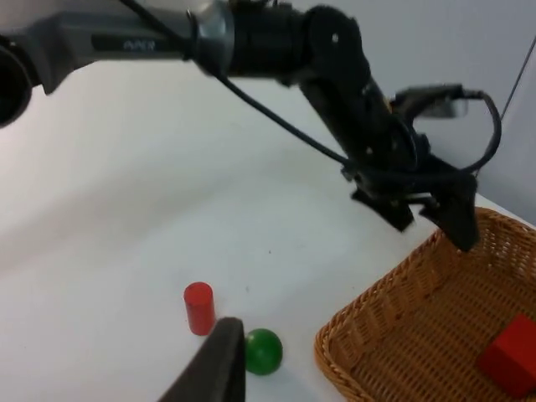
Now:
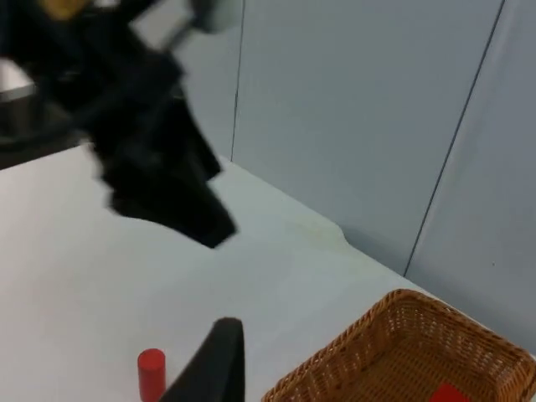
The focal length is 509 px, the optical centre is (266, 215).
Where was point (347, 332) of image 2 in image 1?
[409, 259]
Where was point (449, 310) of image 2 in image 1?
[526, 230]
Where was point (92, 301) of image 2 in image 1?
[135, 229]
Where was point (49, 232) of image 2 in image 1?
[86, 155]
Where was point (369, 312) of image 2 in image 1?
[434, 236]
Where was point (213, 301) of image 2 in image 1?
[260, 225]
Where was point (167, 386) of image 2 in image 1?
[217, 317]
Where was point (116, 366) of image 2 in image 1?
[165, 297]
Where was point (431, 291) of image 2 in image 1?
[502, 204]
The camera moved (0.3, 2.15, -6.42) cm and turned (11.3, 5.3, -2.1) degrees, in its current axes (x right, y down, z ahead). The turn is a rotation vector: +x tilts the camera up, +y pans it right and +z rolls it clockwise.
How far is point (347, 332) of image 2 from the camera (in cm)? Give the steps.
In image 1: (409, 259)
Lens distortion: small
Without the rotation = (409, 259) rotated by (-11.3, -5.3, 2.1) degrees = (360, 366)
Parallax in y = 366 - 332 = 34 px
Pixels from centre = 366 - 215 = 151 px
Depth = (focal length · move down - pixels from centre · move ahead) / parallax = (509 · 2.15 - 151 · (-6.42)) / 34 = (1094.35 - (-969.42)) / 34 = 2063.77 / 34 = 60.7 cm
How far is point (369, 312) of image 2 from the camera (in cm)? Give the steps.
In image 1: (434, 236)
Lens distortion: small
Without the rotation = (434, 236) rotated by (-11.3, -5.3, 2.1) degrees = (384, 342)
Parallax in y = 342 - 312 = 30 px
Pixels from centre = 342 - 215 = 127 px
Depth = (focal length · move down - pixels from centre · move ahead) / parallax = (509 · 2.15 - 127 · (-6.42)) / 30 = (1094.35 - (-815.34)) / 30 = 1909.69 / 30 = 63.7 cm
